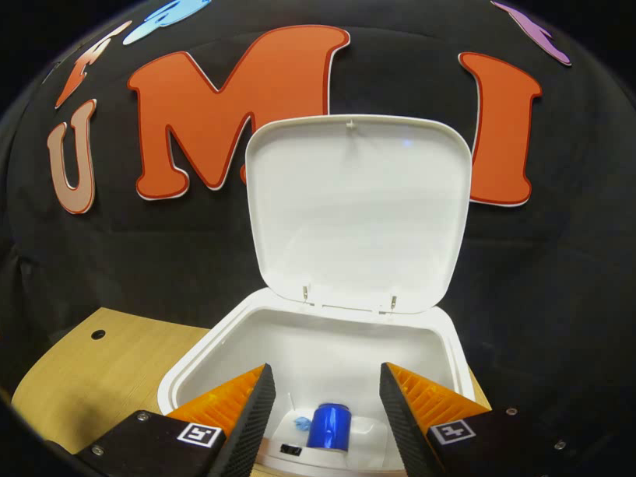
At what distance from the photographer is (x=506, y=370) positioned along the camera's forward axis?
1.335 ft

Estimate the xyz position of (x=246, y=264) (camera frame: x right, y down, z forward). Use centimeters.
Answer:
(-12.4, 4.9, 41.8)

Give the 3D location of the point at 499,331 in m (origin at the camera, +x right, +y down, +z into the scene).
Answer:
(0.429, 0.236, 0.433)

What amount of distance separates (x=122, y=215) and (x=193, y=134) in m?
0.250

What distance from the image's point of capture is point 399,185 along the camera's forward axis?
0.594ft

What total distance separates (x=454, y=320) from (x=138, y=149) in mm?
711

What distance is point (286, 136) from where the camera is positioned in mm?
191

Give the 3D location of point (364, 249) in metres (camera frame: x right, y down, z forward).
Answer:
(0.040, 0.010, 0.208)

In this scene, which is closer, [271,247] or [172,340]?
[271,247]

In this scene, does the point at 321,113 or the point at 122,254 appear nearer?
the point at 321,113

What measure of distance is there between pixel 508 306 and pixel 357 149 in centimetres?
50.7

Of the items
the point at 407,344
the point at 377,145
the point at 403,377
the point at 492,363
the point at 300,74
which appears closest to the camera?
the point at 403,377

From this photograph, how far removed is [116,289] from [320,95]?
0.719m

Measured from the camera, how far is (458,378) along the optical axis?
4.84 inches

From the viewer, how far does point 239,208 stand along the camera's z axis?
1.187 ft

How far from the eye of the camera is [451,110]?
10.43 inches

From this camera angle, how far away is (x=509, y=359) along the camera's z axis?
406 mm

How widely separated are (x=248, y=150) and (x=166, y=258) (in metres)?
0.354

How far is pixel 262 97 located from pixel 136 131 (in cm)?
22.5

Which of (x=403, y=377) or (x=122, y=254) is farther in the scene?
(x=122, y=254)

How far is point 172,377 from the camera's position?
0.124 meters

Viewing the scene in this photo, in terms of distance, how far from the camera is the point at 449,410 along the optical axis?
0.070 m

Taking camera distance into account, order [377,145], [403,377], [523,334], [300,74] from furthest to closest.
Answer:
[523,334] > [300,74] > [377,145] > [403,377]
